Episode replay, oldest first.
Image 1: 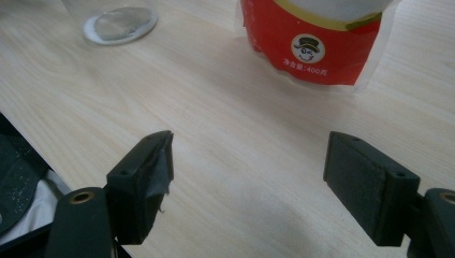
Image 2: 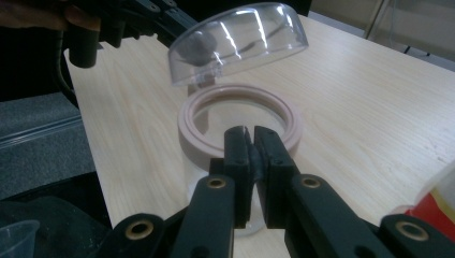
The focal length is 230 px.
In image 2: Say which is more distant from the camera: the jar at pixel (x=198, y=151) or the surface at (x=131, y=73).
surface at (x=131, y=73)

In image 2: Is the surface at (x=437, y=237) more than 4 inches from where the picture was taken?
No

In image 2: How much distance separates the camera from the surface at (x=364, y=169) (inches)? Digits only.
9.5

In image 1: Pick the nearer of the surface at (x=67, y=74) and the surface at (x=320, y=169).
surface at (x=320, y=169)

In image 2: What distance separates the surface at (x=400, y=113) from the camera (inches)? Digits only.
12.5

